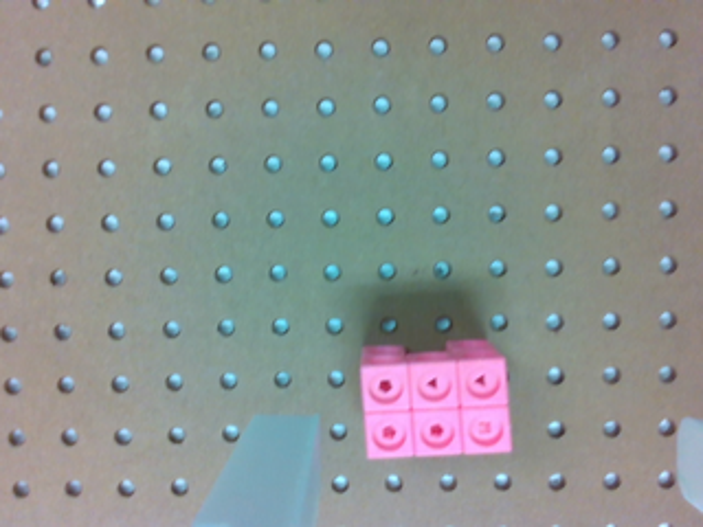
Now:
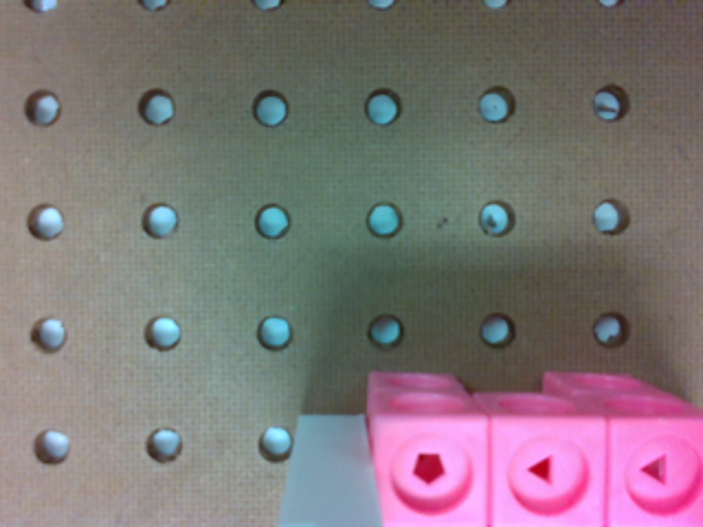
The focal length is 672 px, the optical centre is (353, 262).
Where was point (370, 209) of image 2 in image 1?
[380, 265]
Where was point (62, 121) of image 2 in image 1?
[231, 226]
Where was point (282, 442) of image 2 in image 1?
[339, 377]
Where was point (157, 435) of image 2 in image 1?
[278, 375]
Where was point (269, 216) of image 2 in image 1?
[330, 269]
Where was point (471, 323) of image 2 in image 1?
[430, 320]
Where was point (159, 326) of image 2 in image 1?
[278, 323]
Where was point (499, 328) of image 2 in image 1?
[445, 322]
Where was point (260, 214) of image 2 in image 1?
[326, 268]
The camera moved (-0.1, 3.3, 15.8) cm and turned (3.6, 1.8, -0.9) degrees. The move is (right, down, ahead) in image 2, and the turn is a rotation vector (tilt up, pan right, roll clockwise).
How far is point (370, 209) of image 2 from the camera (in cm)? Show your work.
Match in image 1: (380, 265)
Lens distortion: small
With the camera's turn undone = (380, 265) rotated by (-3.6, -1.8, 0.9) degrees = (359, 308)
Shift in y = 308 − 209 = 99 px
Pixels from centre = 308 − 262 = 46 px
Depth = (focal length × move down − pixels from centre × move ahead) ÷ shift = (672 × 3.3 − 46 × 15.8) ÷ 99 = (2217.6 − 726.8) ÷ 99 = 1490.8 ÷ 99 = 15.1 cm
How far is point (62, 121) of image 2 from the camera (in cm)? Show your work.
Match in image 1: (231, 226)
Lens distortion: small
With the camera's turn undone = (231, 226) rotated by (-3.6, -1.8, 0.9) degrees = (210, 266)
Shift in x = 210 − 62 = 148 px
Pixels from centre = 210 − 353 = -143 px
Depth = (focal length × move right − pixels from centre × move ahead) ÷ shift = (672 × (-0.1) − (-143) × 15.8) ÷ 148 = (-67.2 − (-2259.4)) ÷ 148 = 2192.2 ÷ 148 = 14.8 cm
